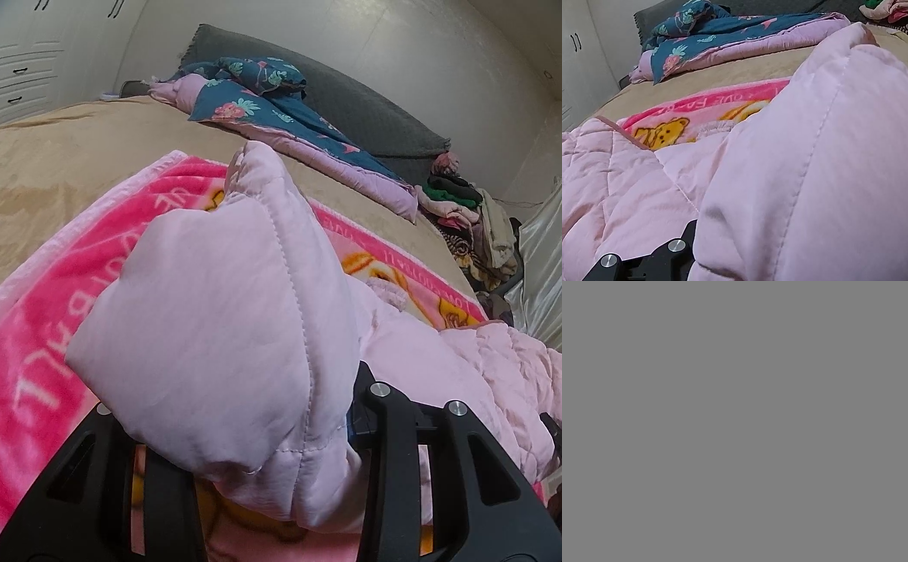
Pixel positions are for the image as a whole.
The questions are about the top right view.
Looking at this photo, is the point at (723, 111) or the point at (572, 80) farther from where the picture was taken? Answer in JSON.
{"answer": "point at (572, 80)"}

Looking at this photo, is the point at (893, 3) or the point at (863, 8) farther from where the picture was taken? Answer in JSON.
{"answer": "point at (863, 8)"}

Looking at this photo, is the point at (814, 6) or the point at (687, 120) farther from where the picture was taken? Answer in JSON.
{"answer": "point at (814, 6)"}

Estimate how far from the lens the point at (706, 36) is. Measure in meters. Answer in JSON.
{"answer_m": 1.36}

how far is the point at (893, 3) from the point at (687, 120) in real life
Measure in meters. Answer in JSON.
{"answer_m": 1.47}

What distance separates the point at (706, 36) from the point at (863, 8) (meters)? Answer in JSON.
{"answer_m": 1.26}

what's the real distance the point at (572, 80) to the point at (814, 6)
Measure in meters. Answer in JSON.
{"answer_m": 2.54}

